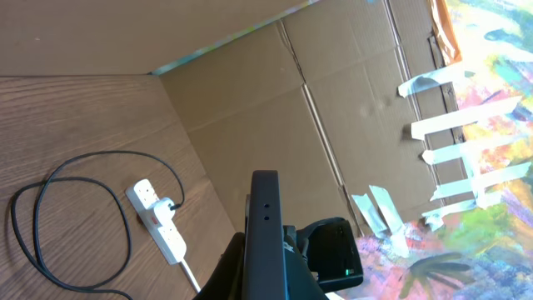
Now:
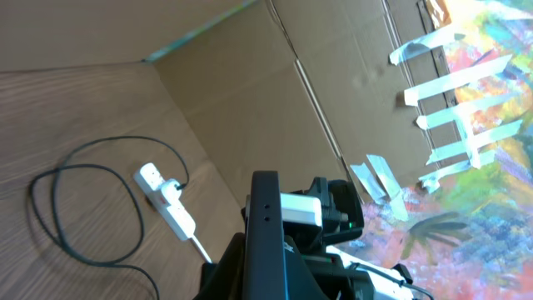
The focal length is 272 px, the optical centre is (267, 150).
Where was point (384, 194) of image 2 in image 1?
[385, 228]
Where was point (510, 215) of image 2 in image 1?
[516, 260]
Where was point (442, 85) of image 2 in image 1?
[450, 121]
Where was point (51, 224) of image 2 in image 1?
[29, 241]
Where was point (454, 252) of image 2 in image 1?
[456, 295]
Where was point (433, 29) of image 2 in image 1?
[443, 65]
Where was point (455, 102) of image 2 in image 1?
[463, 139]
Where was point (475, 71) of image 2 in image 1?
[484, 109]
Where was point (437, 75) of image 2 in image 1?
[445, 110]
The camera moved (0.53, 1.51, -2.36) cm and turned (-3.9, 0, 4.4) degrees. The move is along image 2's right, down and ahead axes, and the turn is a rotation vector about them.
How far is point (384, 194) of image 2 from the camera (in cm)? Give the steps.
Match in image 1: (385, 228)
Lens distortion: small
Corrected for the turn = (385, 228) rotated by (3.9, 0, -4.4) degrees = (388, 199)
Parallax in y = 199 - 194 = 5 px, too small to triangulate
Depth ≈ 101.7 cm
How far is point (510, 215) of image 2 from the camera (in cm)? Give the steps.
Match in image 1: (516, 260)
Lens distortion: small
Corrected for the turn = (516, 260) rotated by (3.9, 0, -4.4) degrees = (517, 220)
Parallax in x = 517 - 510 = 7 px, too small to triangulate
Depth ≈ 101.6 cm
